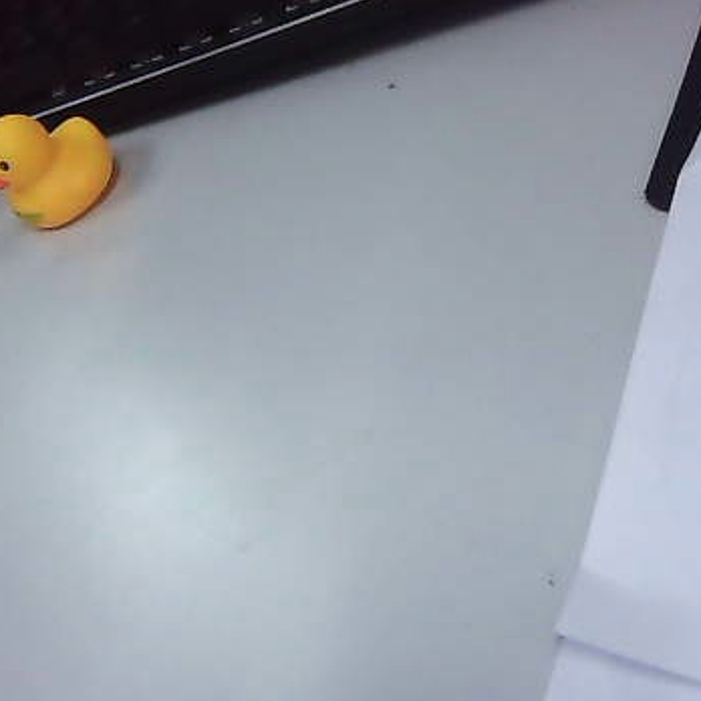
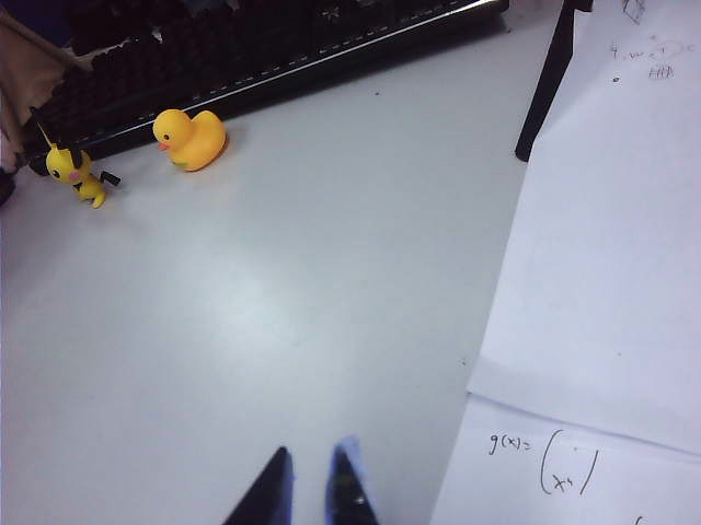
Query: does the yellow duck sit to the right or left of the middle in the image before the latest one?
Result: Left
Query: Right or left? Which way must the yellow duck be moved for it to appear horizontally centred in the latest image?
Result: Right
